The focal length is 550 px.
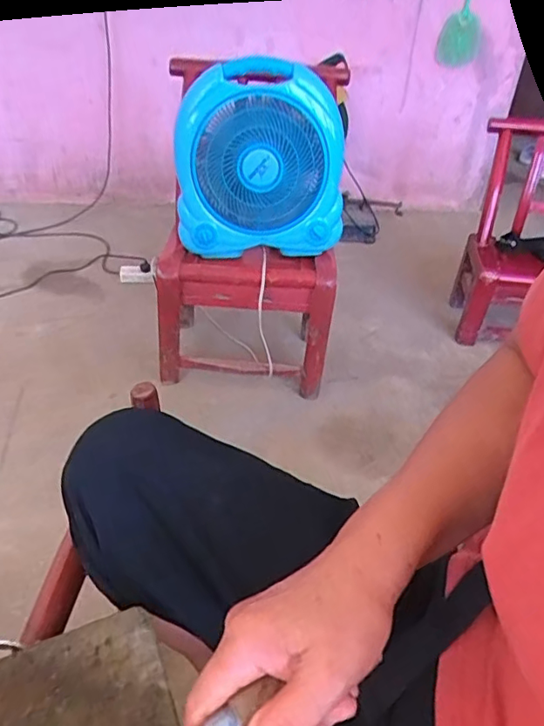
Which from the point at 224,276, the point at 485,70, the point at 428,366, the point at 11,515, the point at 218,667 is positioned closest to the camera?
the point at 218,667

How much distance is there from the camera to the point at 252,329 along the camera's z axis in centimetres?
140.9

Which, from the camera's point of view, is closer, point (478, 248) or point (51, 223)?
point (478, 248)

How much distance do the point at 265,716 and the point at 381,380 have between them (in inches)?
46.46

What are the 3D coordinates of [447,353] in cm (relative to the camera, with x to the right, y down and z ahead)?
(49.3, -2.6, 154.1)

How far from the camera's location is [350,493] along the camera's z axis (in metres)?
1.10

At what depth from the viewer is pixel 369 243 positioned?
6.701 ft

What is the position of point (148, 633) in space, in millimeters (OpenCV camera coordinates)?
(-97, 211, 430)

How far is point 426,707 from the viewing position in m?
0.35

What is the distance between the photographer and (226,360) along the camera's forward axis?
1.30 metres

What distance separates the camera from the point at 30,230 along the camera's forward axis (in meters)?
1.82

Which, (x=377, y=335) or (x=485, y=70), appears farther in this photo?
(x=485, y=70)

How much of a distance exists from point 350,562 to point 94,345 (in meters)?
1.20

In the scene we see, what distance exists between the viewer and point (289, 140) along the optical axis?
3.669 ft

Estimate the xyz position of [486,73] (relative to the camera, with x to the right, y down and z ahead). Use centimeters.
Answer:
(82.9, -111.9, 212.6)

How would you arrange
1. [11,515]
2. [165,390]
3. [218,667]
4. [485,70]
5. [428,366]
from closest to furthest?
[218,667] < [11,515] < [165,390] < [428,366] < [485,70]

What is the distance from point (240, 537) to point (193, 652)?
0.488 ft

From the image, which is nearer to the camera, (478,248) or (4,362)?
(4,362)

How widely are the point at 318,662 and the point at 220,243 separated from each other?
3.352 feet

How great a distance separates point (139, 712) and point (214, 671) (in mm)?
149

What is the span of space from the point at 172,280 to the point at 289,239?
26.7cm

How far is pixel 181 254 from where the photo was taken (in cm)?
121.5

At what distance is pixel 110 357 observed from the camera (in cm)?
136.6
